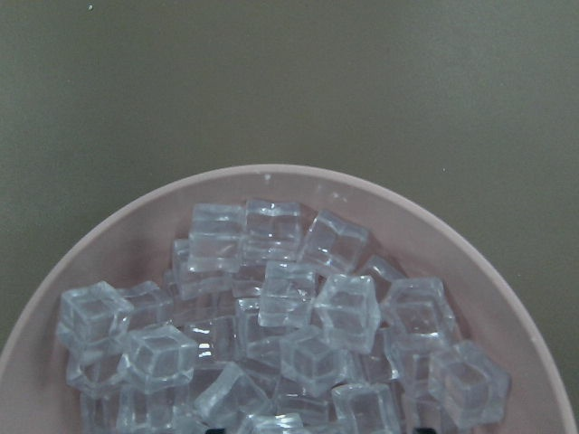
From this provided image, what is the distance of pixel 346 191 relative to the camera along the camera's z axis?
203 mm

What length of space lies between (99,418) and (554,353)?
225 mm

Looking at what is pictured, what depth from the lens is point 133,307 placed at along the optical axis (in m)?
0.179

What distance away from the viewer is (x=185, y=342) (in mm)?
182

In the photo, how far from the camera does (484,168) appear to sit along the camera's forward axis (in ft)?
0.811

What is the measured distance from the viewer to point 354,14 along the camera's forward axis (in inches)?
11.07

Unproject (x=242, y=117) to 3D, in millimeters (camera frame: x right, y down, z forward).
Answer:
(-30, -66, 273)

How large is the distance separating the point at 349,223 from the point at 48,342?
0.448 ft

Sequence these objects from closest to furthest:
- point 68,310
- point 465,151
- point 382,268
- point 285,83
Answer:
point 68,310 < point 382,268 < point 465,151 < point 285,83

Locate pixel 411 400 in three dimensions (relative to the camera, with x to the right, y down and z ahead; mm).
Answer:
(51, 77, 179)

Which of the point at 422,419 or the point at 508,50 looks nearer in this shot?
the point at 422,419

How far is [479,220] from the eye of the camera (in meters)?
0.241

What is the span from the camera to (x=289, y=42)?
28.2 centimetres

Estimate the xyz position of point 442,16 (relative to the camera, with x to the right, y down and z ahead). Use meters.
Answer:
(0.099, -0.132, 0.273)

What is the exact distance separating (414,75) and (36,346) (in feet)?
0.818

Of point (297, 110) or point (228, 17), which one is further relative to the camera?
point (228, 17)

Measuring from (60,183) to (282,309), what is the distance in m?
0.187

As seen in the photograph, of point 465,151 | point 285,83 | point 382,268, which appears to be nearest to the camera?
point 382,268

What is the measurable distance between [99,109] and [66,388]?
184mm

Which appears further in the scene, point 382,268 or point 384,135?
point 384,135

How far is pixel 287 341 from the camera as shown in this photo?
182 mm

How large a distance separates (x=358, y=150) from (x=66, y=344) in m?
0.185

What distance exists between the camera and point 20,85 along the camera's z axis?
29.9cm
